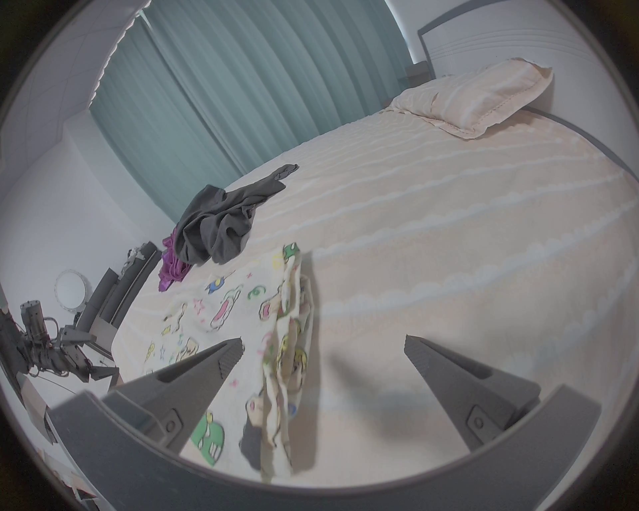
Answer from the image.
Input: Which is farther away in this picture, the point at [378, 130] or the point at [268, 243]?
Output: Measured from the camera, the farther of the point at [378, 130] and the point at [268, 243] is the point at [378, 130].
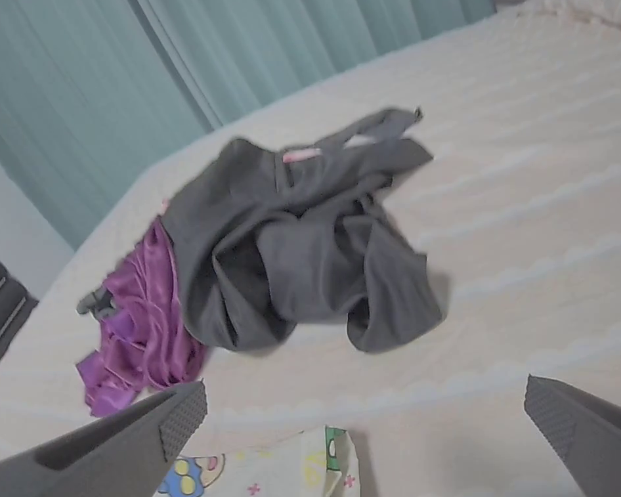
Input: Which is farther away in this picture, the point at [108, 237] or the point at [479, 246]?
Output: Measured from the camera, the farther of the point at [108, 237] and the point at [479, 246] is the point at [108, 237].
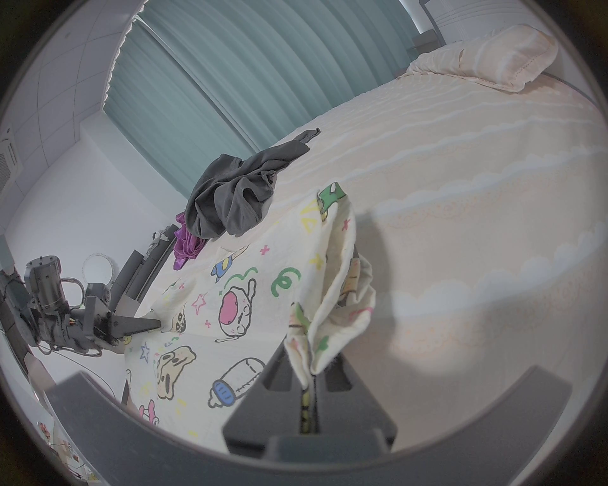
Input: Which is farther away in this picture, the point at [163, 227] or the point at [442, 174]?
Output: Measured from the camera, the farther of the point at [163, 227] and the point at [442, 174] is the point at [163, 227].
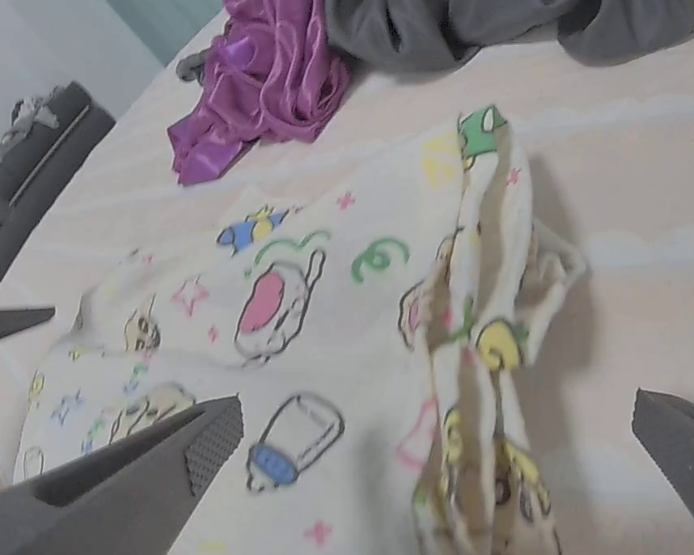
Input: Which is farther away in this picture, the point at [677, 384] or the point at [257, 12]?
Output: Measured from the camera, the farther of the point at [677, 384] and the point at [257, 12] is the point at [257, 12].
